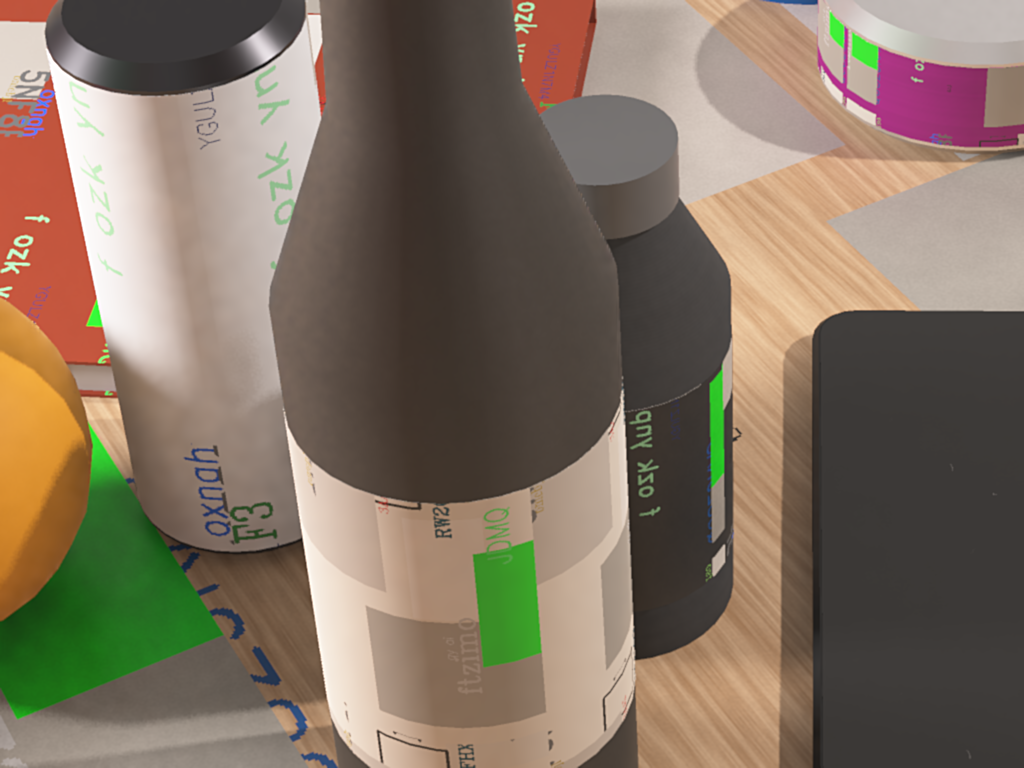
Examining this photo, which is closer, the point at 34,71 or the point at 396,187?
the point at 396,187

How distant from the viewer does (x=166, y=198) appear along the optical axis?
0.545m

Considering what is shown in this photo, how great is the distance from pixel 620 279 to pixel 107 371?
17.8 centimetres

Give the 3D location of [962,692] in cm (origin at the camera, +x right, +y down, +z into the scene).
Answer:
(9.3, 6.4, 56.0)

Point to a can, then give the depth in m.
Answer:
(192,242), 0.552 m

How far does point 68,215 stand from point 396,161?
0.288 metres

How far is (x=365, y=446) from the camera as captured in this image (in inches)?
17.78

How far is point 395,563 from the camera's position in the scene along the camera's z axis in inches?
18.41

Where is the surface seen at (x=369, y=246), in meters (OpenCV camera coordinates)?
(-0.023, -0.022, 0.434)

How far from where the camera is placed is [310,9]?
0.766 meters

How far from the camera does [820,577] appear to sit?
588 millimetres

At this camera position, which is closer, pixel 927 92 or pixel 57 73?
pixel 57 73

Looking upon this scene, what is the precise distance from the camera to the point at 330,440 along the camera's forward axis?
45.6 centimetres

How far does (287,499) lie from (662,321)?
0.376 feet

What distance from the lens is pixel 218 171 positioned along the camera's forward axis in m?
0.541

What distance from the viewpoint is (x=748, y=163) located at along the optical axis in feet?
2.352

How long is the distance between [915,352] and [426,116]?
0.249 metres

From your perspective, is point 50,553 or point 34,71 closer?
point 50,553
